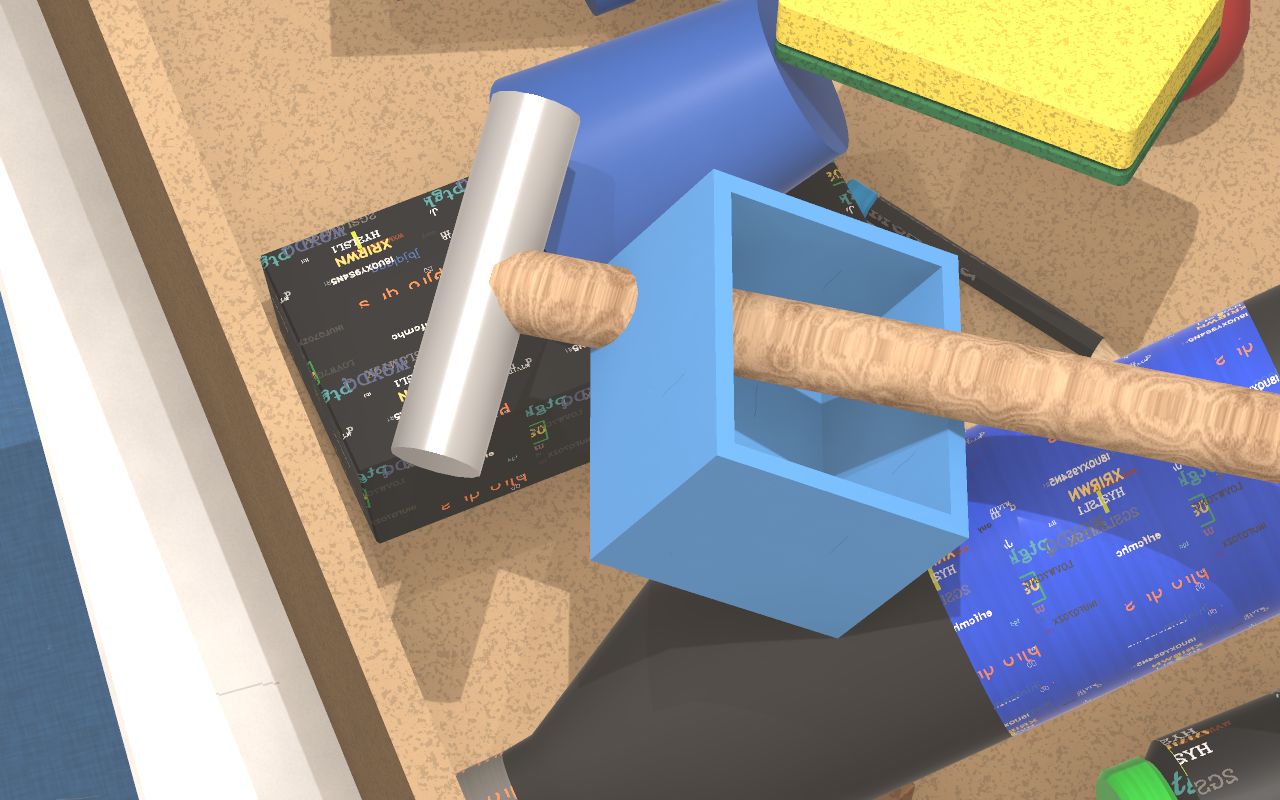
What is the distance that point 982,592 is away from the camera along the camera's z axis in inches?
65.29

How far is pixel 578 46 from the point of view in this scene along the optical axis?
186.7cm

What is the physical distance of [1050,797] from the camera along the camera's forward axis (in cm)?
179.3

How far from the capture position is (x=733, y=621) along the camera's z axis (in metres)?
1.671

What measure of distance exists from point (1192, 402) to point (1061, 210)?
0.265 meters

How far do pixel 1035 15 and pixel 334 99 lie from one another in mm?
273

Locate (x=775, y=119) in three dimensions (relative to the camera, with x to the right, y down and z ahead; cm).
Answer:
(4.0, -8.3, 170.9)

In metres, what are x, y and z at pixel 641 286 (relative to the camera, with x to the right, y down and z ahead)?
(0.000, -0.032, 1.646)

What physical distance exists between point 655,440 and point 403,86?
286 millimetres

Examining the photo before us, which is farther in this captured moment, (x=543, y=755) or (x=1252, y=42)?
(x=1252, y=42)

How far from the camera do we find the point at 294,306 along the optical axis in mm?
1791

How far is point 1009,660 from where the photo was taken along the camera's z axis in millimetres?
1664

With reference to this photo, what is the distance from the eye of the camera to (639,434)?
5.318 ft

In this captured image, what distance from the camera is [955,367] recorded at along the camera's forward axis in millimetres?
1616

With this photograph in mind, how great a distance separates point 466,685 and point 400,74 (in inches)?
8.08

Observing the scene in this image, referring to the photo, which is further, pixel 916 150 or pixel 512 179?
pixel 916 150
